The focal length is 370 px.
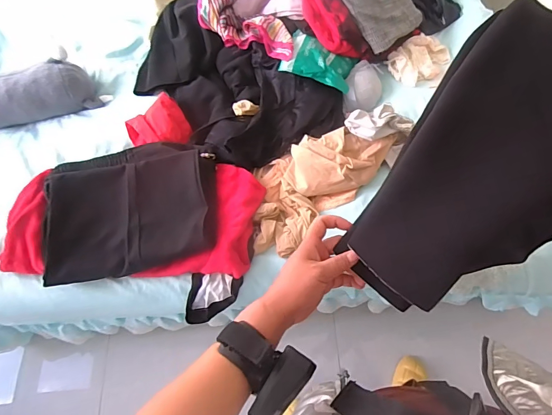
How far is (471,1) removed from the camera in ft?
3.518

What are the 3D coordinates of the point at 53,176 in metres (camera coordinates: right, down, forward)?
(-0.477, -0.070, 0.857)

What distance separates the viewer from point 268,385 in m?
0.362

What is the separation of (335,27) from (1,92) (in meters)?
0.826

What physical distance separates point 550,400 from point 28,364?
7.932 ft

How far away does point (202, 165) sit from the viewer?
85.8cm

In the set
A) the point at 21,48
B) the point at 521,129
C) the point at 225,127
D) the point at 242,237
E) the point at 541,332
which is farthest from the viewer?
the point at 541,332

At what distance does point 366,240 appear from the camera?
383 mm

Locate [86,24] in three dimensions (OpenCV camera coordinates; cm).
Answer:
(-57.2, -56.0, 116.6)

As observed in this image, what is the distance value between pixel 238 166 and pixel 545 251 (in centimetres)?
71.3

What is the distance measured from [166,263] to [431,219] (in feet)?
2.001

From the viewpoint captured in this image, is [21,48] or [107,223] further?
[21,48]

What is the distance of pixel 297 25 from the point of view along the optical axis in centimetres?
100.9

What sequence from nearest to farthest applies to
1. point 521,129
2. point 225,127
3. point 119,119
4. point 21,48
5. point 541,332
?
1. point 521,129
2. point 225,127
3. point 119,119
4. point 21,48
5. point 541,332

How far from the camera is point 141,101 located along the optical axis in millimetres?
1015

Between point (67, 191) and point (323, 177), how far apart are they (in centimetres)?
54.8

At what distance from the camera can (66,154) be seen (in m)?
0.976

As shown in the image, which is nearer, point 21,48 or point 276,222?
point 276,222

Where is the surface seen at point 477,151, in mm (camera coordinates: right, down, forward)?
(176, -49, 306)

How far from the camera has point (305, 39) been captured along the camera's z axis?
0.953m

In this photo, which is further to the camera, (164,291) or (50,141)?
(50,141)

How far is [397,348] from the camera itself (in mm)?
1410

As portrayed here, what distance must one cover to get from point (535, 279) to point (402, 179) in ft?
2.222
